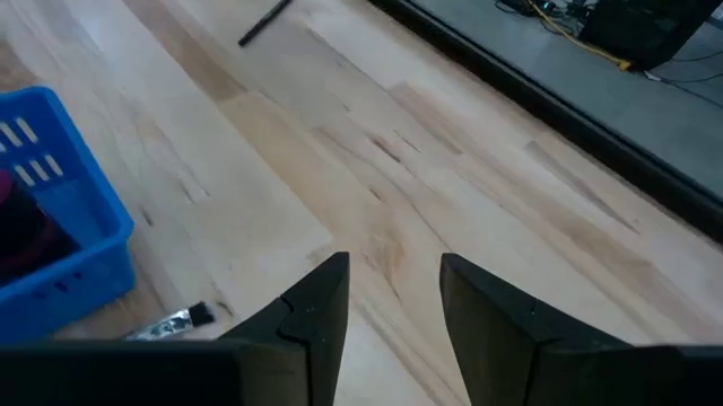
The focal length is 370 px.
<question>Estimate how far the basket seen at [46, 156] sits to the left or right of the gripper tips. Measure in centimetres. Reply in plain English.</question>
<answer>Should be 18.9 centimetres to the left.</answer>
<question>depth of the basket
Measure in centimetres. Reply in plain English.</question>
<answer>Roughly 20.6 centimetres from the viewpoint.</answer>
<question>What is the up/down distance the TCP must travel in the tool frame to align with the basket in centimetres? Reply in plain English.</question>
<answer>1.0 centimetres up in the tool frame.</answer>
